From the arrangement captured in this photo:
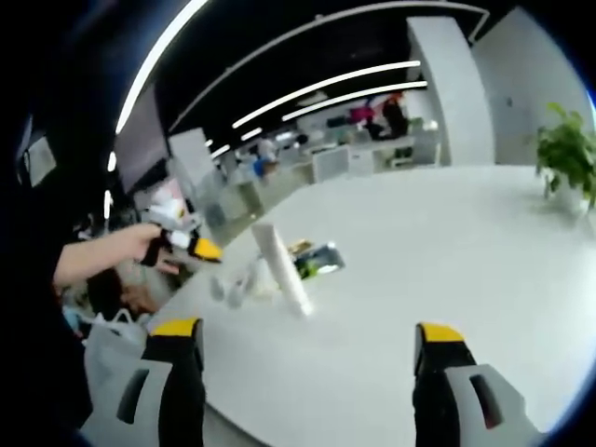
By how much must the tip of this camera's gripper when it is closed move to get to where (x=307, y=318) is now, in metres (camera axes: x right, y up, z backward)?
(-0.015, -0.099, -0.208)

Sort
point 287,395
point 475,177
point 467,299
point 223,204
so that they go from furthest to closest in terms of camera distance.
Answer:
point 223,204
point 475,177
point 467,299
point 287,395

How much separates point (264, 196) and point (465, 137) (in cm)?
310.0

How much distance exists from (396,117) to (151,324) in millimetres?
4701

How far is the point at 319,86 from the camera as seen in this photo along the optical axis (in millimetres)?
3894

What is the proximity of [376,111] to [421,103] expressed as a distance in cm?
141.5

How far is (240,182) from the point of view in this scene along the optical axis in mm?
3187

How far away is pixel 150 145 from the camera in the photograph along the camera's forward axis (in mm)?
517

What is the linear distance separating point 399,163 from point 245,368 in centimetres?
237.1

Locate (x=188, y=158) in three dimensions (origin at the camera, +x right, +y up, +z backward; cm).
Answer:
(-271.8, 166.7, -360.7)

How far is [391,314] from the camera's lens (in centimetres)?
28.2

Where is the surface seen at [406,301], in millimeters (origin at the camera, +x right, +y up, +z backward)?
(163, -115, -292)

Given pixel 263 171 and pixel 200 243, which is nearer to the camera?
pixel 200 243

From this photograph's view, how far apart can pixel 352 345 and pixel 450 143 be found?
109.14 inches

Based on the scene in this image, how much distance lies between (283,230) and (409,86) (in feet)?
18.34

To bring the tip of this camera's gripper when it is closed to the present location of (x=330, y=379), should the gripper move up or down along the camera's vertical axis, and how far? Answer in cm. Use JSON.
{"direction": "down", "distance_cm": 14.6}

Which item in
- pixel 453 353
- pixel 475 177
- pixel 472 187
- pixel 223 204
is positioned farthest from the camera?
pixel 223 204

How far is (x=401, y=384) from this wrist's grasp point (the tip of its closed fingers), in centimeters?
17.8

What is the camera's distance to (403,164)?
2.05 m

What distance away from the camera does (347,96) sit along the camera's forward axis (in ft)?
13.58

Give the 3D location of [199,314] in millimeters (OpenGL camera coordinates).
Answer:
(-286, -211, -425)

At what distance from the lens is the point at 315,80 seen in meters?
3.71

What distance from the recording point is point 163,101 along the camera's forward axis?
2.18 m

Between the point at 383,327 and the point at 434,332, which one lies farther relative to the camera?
the point at 383,327

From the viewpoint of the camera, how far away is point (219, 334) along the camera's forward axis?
0.35 m

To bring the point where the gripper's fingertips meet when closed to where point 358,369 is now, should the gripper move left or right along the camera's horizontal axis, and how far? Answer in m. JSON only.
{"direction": "right", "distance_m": 0.056}

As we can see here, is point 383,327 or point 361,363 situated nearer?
point 361,363
